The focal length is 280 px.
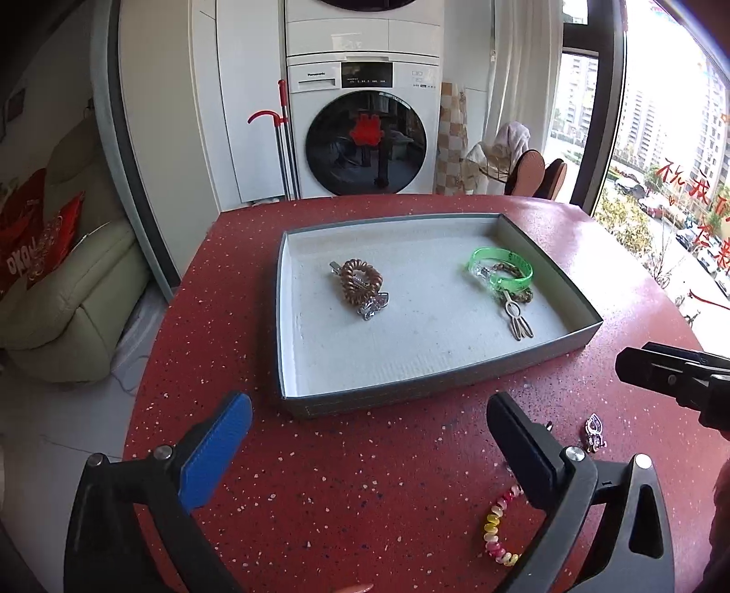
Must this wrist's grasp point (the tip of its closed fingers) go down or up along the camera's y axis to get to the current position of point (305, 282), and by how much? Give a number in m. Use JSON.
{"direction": "up", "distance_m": 0.066}

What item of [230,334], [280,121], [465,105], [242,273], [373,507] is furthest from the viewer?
[465,105]

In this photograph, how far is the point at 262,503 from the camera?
0.475 ft

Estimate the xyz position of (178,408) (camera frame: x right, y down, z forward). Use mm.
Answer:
(-161, 82, 189)

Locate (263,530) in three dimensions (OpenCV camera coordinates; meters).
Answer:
(-0.067, 0.139, 0.131)

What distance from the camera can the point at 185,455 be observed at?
0.204ft

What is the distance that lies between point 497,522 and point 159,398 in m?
0.28

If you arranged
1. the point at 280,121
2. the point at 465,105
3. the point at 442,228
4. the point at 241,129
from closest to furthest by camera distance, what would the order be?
the point at 442,228, the point at 280,121, the point at 241,129, the point at 465,105

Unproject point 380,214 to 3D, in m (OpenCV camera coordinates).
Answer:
(0.019, -0.148, 0.406)

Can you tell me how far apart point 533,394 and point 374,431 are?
0.13 m

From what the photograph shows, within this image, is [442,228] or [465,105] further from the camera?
[465,105]

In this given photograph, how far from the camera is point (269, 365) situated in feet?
0.73

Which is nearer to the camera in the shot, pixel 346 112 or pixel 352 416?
pixel 352 416

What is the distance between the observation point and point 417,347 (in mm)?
228

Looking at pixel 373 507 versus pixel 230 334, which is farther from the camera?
pixel 230 334

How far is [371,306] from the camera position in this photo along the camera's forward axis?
0.821ft

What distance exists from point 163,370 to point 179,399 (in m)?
0.04

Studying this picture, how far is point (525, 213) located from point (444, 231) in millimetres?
217

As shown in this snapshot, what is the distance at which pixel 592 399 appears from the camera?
0.606 feet

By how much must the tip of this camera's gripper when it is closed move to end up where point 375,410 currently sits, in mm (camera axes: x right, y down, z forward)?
(6, 36, 64)

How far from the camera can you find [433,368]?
0.704ft

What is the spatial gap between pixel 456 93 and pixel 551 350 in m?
1.24

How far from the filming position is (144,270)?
0.86 m

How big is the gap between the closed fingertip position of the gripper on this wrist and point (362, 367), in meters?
0.09

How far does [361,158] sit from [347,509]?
3.777 ft

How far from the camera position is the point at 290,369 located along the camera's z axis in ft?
0.66

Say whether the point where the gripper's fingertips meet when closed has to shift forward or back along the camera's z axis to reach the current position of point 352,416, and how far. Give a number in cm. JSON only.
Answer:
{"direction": "forward", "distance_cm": 6.1}
